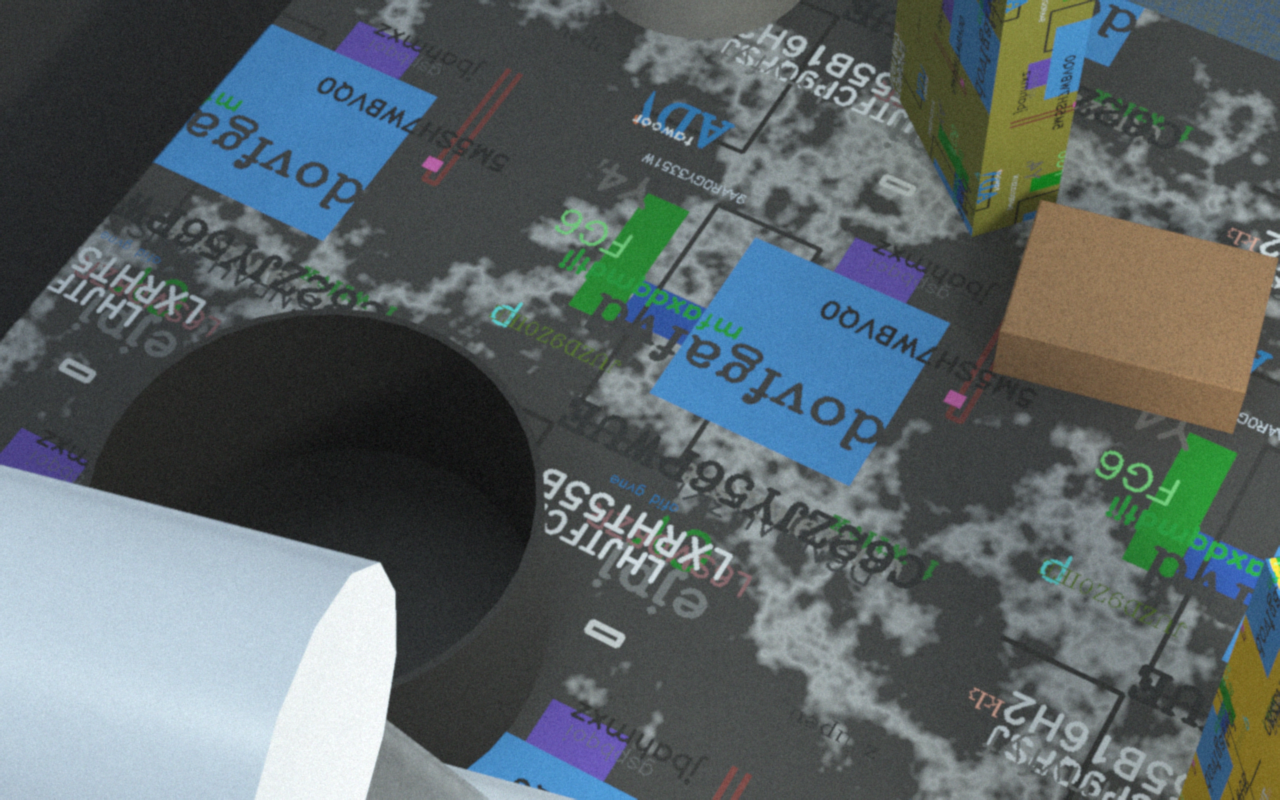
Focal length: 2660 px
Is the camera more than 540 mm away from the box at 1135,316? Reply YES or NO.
YES
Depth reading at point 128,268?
1144 mm
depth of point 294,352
1030 mm
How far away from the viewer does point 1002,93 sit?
1070 mm
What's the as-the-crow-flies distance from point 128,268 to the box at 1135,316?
428 mm
